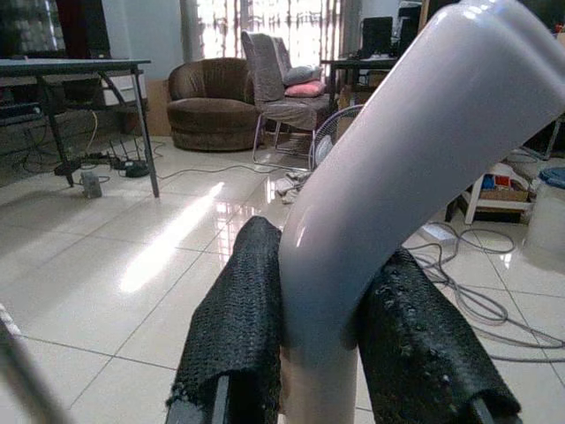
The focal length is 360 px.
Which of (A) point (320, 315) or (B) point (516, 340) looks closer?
(A) point (320, 315)

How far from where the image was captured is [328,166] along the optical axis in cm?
7.2

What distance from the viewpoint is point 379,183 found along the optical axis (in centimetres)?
6.5

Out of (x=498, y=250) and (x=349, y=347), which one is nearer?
(x=349, y=347)

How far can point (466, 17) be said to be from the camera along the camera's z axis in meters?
0.062

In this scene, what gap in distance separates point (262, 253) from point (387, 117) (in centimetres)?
3.7

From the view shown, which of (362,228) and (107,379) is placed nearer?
(362,228)

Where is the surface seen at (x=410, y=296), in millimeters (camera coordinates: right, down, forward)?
(23, 16, 64)

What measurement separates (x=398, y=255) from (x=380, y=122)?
28mm

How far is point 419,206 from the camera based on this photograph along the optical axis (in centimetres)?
6.6

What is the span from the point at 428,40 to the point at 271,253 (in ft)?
0.169

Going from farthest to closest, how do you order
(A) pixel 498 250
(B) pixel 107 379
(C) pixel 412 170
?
(A) pixel 498 250 → (B) pixel 107 379 → (C) pixel 412 170

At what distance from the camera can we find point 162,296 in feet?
3.449

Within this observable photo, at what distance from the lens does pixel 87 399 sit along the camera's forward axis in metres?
0.750

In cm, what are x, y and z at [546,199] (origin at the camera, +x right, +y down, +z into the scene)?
(90.1, -3.6, 122.0)

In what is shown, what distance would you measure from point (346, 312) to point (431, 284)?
1.7 centimetres

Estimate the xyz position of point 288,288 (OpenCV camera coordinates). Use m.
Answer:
(0.001, 0.016, 0.074)

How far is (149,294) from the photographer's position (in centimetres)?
105.9

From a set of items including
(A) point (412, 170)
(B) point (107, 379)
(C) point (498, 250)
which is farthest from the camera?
(C) point (498, 250)

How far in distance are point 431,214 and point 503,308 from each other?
3.803 feet

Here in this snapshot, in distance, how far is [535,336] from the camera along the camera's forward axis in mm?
925

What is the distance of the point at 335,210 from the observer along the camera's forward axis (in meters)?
0.068
